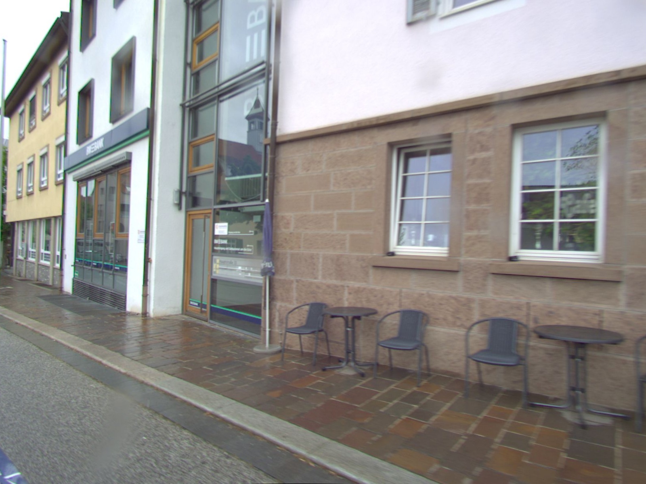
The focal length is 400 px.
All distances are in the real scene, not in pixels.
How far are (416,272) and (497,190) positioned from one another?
4.15ft

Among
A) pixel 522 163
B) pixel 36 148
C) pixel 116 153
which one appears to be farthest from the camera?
pixel 36 148

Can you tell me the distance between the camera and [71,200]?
1361cm

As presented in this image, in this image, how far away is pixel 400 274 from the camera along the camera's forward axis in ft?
16.9

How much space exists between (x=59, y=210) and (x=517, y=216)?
16.9 meters

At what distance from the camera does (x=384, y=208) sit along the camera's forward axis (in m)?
5.31

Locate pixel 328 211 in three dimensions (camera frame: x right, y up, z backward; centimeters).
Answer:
(7, 43, -580)

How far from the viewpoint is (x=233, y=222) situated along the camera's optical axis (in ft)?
32.6

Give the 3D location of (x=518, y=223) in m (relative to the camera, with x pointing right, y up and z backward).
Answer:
(2.15, 0.19, -4.58)

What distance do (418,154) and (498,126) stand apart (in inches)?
49.0

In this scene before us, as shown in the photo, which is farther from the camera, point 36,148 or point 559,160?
point 36,148

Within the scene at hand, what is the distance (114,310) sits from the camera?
9642 millimetres

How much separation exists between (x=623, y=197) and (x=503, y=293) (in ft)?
4.49

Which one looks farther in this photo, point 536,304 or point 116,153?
point 116,153

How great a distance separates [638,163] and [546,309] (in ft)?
5.03

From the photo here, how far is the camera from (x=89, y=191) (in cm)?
1248

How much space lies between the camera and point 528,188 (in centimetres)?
454

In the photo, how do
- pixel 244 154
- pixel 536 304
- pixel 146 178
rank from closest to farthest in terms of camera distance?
1. pixel 536 304
2. pixel 244 154
3. pixel 146 178

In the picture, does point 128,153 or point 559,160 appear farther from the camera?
point 128,153

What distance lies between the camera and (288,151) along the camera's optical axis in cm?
625

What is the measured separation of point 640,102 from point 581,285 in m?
1.72

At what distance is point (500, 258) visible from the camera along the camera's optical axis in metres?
4.46

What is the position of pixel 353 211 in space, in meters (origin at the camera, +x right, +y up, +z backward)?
(0.42, 0.41, -5.57)
